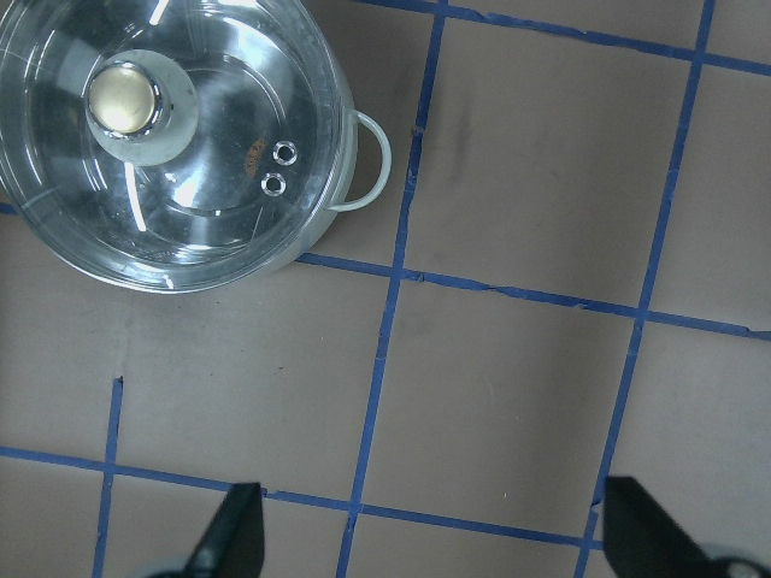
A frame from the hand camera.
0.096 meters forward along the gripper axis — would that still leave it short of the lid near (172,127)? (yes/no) Yes.
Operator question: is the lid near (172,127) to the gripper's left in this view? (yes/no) Yes.
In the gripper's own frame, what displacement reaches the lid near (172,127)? Left: 0.141 meters, up: 0.135 meters, forward: 0.191 meters.
